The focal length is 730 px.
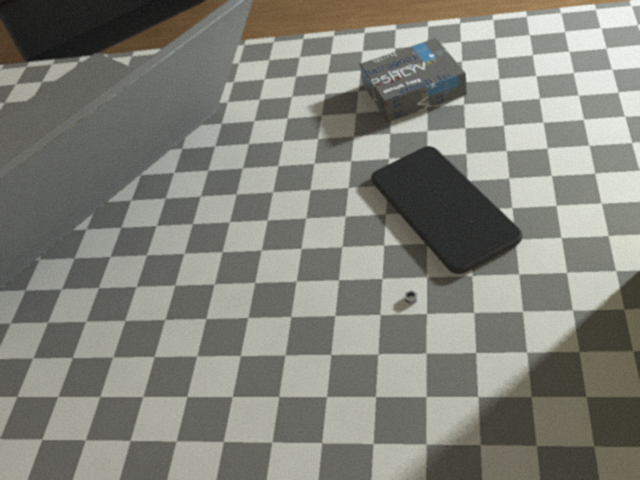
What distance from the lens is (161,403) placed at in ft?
1.855

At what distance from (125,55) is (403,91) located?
0.392 metres

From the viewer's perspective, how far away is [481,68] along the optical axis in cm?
77.1

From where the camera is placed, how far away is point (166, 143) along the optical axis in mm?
750

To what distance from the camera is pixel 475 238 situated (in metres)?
0.608

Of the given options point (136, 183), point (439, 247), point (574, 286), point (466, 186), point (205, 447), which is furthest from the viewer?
point (136, 183)

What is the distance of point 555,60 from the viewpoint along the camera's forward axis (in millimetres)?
758

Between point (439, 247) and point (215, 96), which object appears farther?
point (215, 96)

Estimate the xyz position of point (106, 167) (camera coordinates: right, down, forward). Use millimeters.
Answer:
(-194, -66, 660)

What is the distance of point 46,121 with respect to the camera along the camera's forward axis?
83.0cm

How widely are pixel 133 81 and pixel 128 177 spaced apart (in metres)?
0.195

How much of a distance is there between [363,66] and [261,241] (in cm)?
23.2

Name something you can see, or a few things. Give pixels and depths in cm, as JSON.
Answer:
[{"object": "phone", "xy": [446, 209], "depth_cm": 63.6}]

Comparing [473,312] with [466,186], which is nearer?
[473,312]

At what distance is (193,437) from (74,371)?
0.130 m

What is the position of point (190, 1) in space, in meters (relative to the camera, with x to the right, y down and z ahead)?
(-0.475, -0.875, 2.664)

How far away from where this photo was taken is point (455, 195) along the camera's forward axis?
645 millimetres

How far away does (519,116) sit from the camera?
2.332 feet
